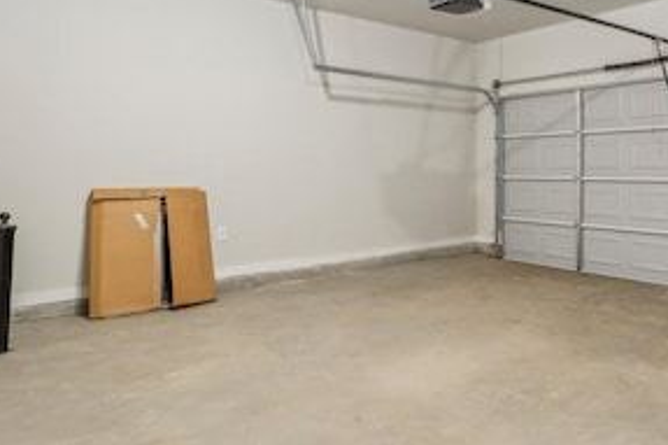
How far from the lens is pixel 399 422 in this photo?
253 centimetres

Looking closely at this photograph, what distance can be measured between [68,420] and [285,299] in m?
2.30

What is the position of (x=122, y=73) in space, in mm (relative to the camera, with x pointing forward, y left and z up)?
(5157, 1656, 1307)

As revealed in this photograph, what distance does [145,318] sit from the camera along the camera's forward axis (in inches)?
192

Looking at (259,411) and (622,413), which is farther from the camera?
(259,411)

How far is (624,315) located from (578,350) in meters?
1.00

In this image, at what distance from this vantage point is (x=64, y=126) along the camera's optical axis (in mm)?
5010

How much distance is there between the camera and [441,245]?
6928 mm

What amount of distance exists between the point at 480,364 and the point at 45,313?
3.47 m

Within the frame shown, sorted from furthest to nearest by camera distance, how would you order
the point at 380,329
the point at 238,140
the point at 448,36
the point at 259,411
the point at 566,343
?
1. the point at 448,36
2. the point at 238,140
3. the point at 380,329
4. the point at 566,343
5. the point at 259,411

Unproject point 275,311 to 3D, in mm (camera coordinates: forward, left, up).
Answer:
(4759, 357, -674)

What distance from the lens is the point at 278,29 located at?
18.8 feet

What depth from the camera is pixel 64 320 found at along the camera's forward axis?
493cm

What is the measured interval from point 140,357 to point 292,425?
4.93 ft

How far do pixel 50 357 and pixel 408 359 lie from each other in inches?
85.1

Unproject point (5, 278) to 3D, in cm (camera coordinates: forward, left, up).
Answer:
(412, 188, -29)

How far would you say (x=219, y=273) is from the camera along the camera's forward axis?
564 cm

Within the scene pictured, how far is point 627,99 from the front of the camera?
16.6 feet

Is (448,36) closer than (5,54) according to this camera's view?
No

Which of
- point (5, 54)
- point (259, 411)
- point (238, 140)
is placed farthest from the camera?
point (238, 140)

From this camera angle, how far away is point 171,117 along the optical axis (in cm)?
537

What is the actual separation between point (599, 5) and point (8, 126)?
526cm

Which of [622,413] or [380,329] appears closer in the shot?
[622,413]
